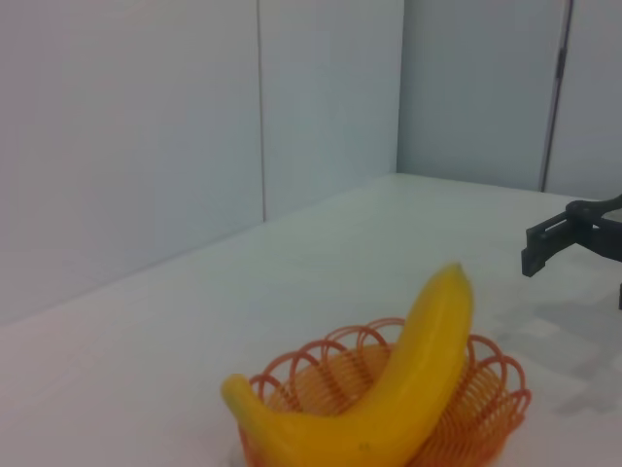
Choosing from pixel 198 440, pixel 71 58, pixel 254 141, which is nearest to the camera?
pixel 198 440

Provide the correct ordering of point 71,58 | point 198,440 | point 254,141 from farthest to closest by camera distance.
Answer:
point 254,141, point 71,58, point 198,440

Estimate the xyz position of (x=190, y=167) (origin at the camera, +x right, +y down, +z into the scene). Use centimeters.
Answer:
(-12.3, -7.5, 64.5)

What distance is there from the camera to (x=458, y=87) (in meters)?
0.962

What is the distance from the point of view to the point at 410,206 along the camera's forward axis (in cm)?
84.2

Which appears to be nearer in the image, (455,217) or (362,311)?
(362,311)

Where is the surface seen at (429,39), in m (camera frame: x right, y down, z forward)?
(0.203, -0.321, 0.970)

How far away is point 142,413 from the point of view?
0.387 meters

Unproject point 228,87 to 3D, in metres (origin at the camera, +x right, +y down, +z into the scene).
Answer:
(-0.085, -0.168, 0.668)

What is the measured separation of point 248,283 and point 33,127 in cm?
23.5

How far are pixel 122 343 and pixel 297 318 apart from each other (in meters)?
0.145

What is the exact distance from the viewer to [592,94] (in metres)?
0.851

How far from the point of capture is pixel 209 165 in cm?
66.8

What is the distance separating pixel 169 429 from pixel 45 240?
0.783 feet

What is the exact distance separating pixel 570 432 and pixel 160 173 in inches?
17.27

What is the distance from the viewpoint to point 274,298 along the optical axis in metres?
0.552

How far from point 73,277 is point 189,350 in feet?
0.532

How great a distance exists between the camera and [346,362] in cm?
36.0

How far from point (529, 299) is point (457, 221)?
0.794 feet

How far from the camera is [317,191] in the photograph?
33.78 inches

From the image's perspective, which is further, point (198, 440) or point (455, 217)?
point (455, 217)

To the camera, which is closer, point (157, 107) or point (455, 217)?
point (157, 107)

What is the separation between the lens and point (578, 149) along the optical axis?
0.881 meters
